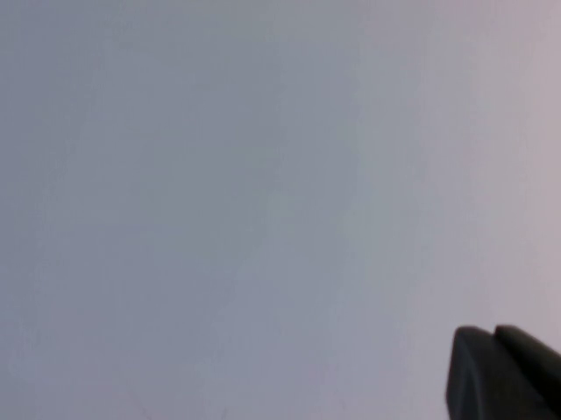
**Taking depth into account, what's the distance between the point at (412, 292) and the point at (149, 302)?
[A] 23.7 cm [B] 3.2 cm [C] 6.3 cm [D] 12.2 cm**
A

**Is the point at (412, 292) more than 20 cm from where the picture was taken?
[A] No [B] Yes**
B

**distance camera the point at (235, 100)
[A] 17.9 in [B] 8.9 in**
A

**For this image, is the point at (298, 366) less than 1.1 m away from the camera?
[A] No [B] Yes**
B

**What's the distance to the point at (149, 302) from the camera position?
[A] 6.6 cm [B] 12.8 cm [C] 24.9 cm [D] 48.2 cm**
D

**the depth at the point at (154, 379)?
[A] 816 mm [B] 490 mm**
B

